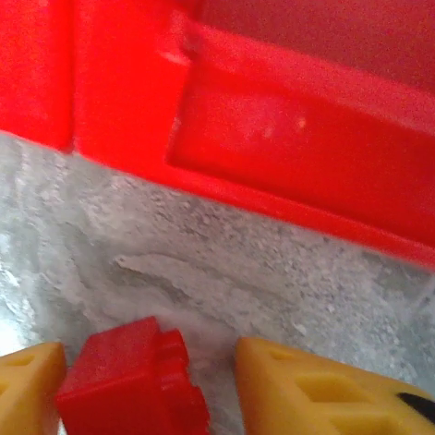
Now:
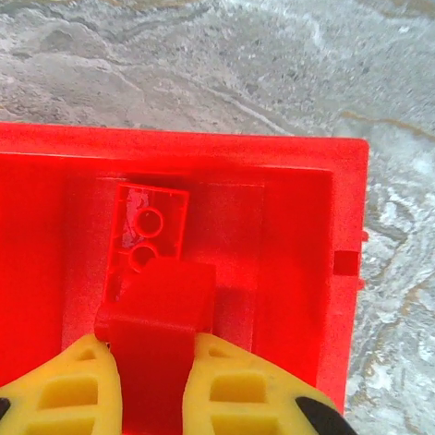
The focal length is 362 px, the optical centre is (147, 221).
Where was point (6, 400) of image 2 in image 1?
on the gripper
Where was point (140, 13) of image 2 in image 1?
out of view
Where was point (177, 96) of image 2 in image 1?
out of view
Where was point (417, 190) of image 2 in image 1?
out of view
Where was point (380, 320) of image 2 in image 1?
out of view
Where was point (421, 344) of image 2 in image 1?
out of view
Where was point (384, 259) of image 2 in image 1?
out of view
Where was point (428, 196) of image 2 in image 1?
out of view
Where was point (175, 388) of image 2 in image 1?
on the gripper
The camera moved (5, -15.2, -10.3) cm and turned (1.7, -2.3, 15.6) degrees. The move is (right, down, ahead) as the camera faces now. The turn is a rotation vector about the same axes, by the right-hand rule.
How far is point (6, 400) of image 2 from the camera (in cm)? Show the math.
In image 1: it moves with the camera, so can't triangulate
Depth: about 6.2 cm
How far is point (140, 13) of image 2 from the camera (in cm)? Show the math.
In image 1: out of view, so can't triangulate
Depth: about 17.7 cm
